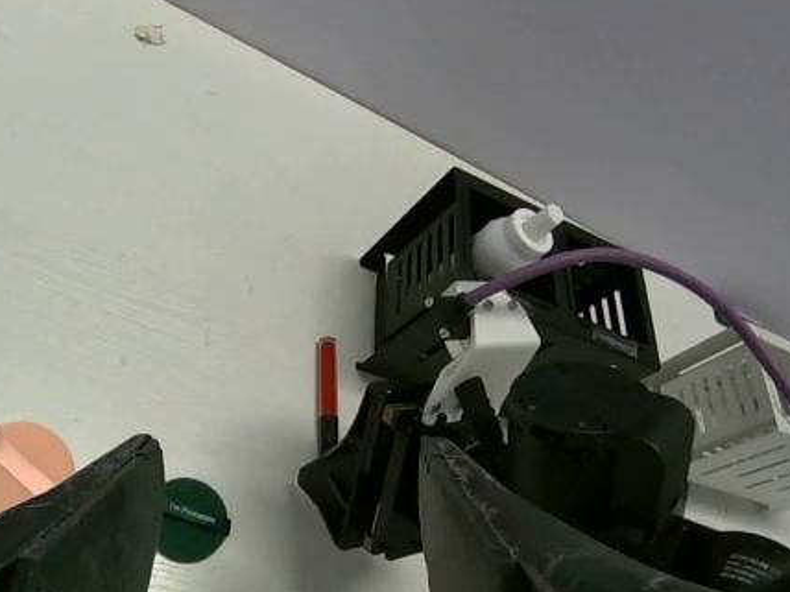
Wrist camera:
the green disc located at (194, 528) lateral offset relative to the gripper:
6.9 centimeters to the left
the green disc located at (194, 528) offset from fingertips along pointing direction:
12.3 centimeters
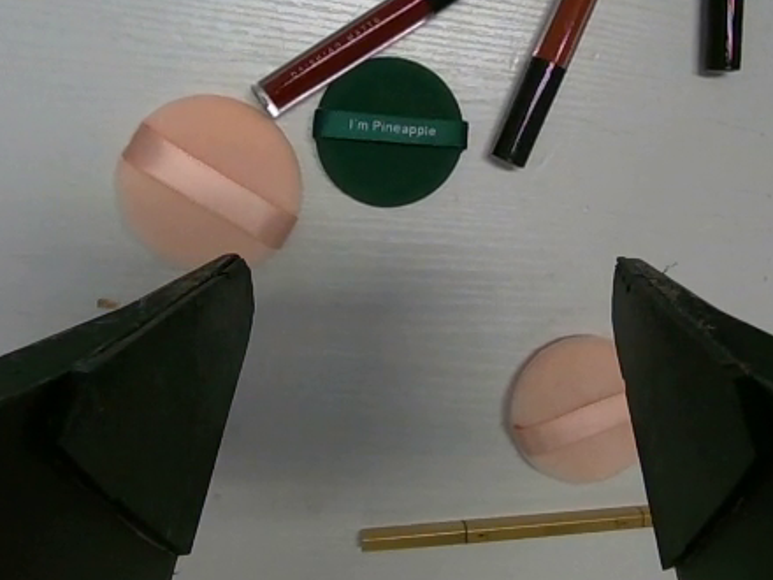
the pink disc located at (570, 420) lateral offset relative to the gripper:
4.9 centimeters to the right
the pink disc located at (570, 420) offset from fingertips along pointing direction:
1.8 centimeters
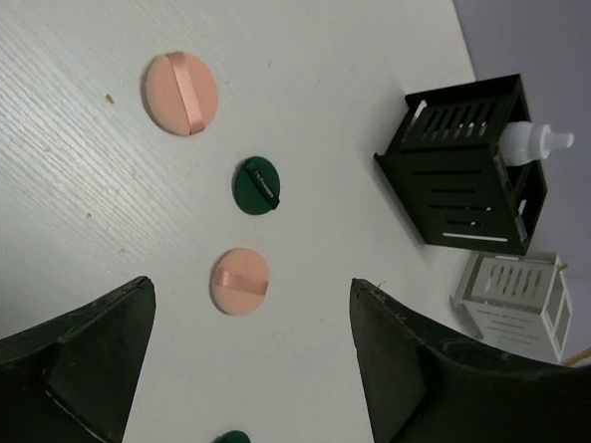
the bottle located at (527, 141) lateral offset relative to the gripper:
26.0 centimeters to the right
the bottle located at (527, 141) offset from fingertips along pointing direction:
23.5 centimeters
